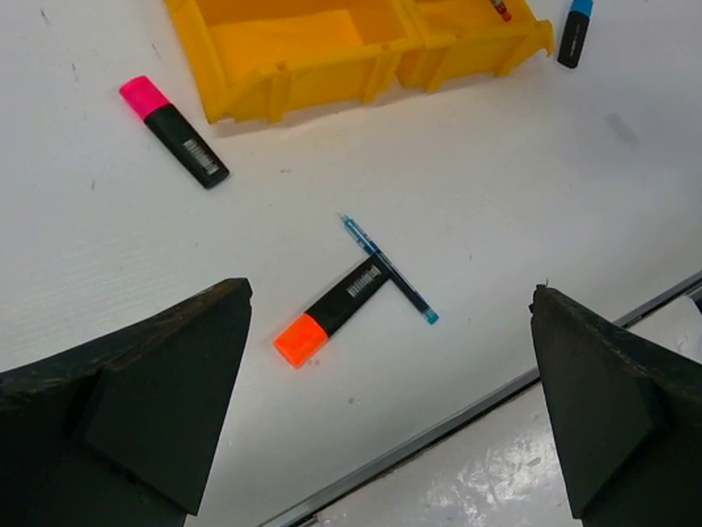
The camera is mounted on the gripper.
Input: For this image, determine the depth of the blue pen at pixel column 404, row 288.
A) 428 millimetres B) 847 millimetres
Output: A
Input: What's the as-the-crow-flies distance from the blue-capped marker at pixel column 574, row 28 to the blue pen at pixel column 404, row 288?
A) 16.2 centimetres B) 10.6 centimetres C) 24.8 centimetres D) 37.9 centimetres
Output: D
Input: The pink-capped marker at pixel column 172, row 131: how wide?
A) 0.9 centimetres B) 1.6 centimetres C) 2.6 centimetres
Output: C
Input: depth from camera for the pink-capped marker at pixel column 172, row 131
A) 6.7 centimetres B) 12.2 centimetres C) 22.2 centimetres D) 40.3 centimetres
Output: D
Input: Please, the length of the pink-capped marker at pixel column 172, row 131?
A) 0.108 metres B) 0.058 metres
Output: A
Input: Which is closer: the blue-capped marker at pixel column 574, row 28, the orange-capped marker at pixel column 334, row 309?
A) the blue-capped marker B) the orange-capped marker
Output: B
